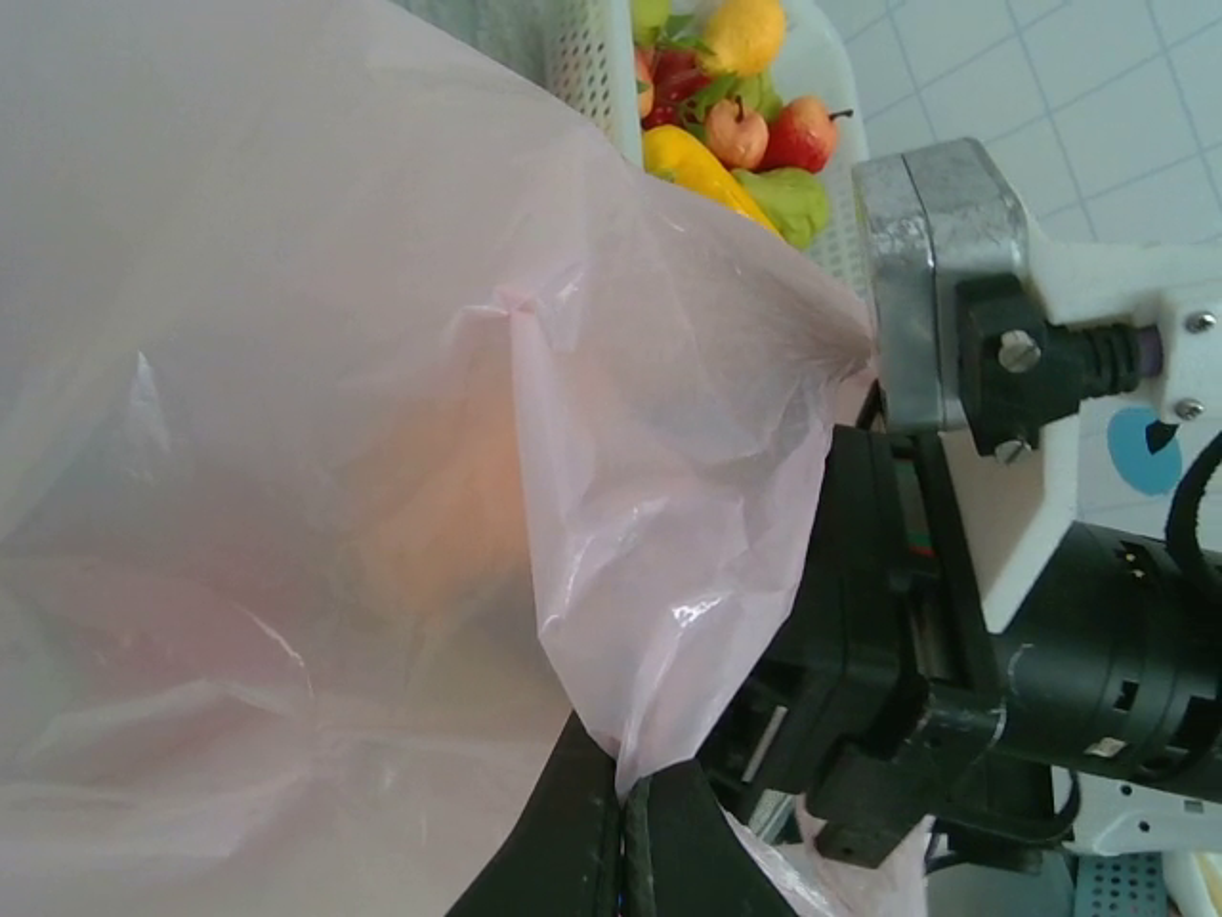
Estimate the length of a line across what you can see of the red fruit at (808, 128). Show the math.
Actual size ≈ 5.2 cm
Endpoints: (795, 167), (819, 100)
Apparent size = √((819 − 795)² + (167 − 100)²) = 71 px
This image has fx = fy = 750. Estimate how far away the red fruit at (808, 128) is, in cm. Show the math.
Depth = focal length × actual size ÷ apparent size = 750 × 5.2 ÷ 71 = 54.9 cm
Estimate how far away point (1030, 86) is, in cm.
61.2
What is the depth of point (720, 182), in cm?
45.8
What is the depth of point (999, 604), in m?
0.139
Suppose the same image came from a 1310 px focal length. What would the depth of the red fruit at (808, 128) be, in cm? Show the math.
Depth = focal length × actual size ÷ apparent size = 1310 × 5.2 ÷ 71 = 95.9 cm
